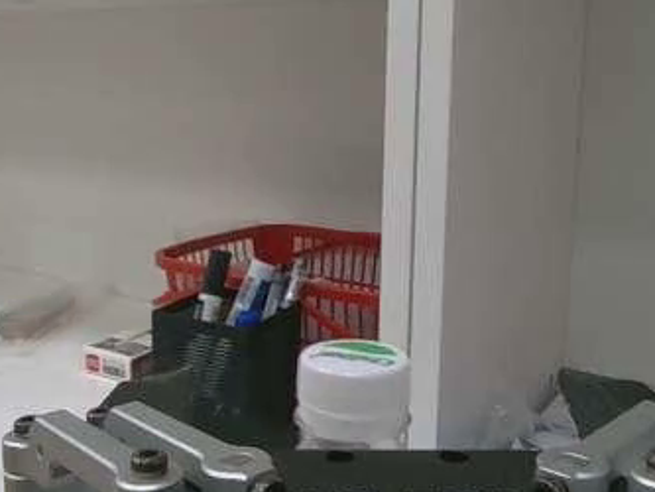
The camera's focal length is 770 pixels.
[request] Quick one: depth of the point at (77, 158)? Answer in meters. Digits only.
[reply] 0.921
[request] how much behind the point at (480, 65) is the point at (219, 95)
Answer in meters. Digits only.
[reply] 0.364
[request] Of the two, the point at (181, 124) and the point at (362, 117), which is closest to the camera?
[reply] point at (362, 117)
[request] the camera and the point at (624, 229) less than 0.3 metres apart?
[reply] no
[request] Can you tell if the point at (195, 223) is more than 2 metres away from the camera?
[reply] no
